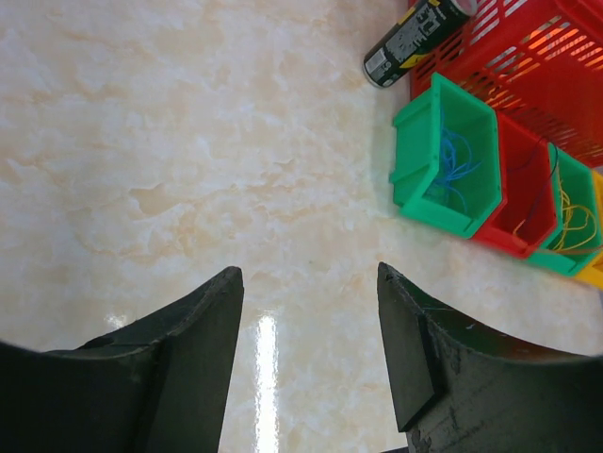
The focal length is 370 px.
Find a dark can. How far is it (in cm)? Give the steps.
Location: (430, 21)
Edge pixels: (403, 17), (431, 50)
Apparent size = sqrt((431 - 403)^2 + (50 - 17)^2) = 43 px
Actual size: about 5.2 cm
Depth = focal length * actual size / apparent size = 370 * 5.2 / 43 = 44.7 cm
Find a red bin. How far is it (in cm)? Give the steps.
Location: (524, 219)
Edge pixels: (510, 254), (533, 134)
Apparent size = sqrt((533 - 510)^2 + (254 - 134)^2) = 122 px
Actual size: about 18.3 cm
Depth = focal length * actual size / apparent size = 370 * 18.3 / 122 = 55.5 cm
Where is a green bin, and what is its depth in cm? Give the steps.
Location: (469, 118)
Edge pixels: (442, 228), (454, 83)
Apparent size = sqrt((454 - 442)^2 + (228 - 83)^2) = 145 px
Actual size: about 18.6 cm
Depth = focal length * actual size / apparent size = 370 * 18.6 / 145 = 47.5 cm
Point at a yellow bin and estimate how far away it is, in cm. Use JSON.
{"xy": [585, 274], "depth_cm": 59.5}
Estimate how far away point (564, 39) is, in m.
0.386
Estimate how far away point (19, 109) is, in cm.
30.2
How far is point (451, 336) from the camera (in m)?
0.077
